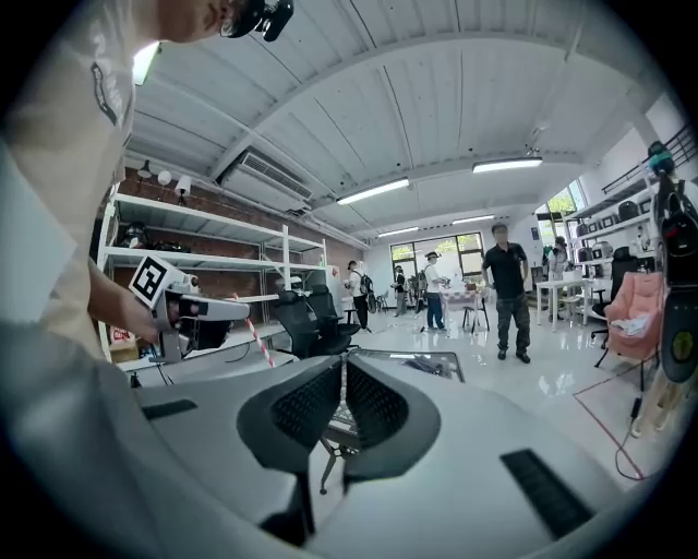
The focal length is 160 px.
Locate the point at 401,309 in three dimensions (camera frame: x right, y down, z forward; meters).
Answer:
(1.589, 0.961, 4.761)

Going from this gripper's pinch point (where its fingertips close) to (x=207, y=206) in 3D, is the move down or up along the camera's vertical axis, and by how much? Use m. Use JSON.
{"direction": "up", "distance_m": 1.027}

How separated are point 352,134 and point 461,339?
352.8cm

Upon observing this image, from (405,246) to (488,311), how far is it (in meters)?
3.201

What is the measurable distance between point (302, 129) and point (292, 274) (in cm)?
240.8

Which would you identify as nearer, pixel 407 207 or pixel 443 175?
pixel 443 175

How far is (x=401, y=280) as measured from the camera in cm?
469.3

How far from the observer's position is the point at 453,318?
364.5cm

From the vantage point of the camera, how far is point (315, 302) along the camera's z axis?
2543mm

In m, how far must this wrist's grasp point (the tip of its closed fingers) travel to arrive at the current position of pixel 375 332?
3.662

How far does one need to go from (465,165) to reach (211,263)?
12.383ft

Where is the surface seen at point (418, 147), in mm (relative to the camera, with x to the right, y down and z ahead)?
(997, -1861, 1911)

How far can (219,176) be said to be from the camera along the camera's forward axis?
180.7 centimetres

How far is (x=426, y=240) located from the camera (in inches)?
203.44

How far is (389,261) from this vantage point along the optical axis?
532.3 centimetres

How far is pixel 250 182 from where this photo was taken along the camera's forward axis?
1.917m

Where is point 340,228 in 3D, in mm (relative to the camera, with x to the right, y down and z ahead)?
(-248, -1514, 5001)

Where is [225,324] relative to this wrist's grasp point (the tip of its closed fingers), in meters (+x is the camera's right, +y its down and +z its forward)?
(-0.202, 0.027, 0.129)

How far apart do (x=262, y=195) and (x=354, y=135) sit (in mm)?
1643

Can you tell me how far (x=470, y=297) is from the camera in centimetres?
245.3

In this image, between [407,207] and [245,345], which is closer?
[245,345]

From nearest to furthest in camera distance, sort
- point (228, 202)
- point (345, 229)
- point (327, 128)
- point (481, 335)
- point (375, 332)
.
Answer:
point (327, 128) → point (228, 202) → point (481, 335) → point (375, 332) → point (345, 229)

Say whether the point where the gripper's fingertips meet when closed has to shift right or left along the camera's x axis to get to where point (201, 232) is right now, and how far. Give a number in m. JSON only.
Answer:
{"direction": "left", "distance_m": 1.816}

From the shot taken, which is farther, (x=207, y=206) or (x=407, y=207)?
(x=407, y=207)

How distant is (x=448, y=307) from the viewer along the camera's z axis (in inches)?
103.96

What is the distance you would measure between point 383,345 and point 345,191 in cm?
295.5

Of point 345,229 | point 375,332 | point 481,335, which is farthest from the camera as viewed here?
point 345,229
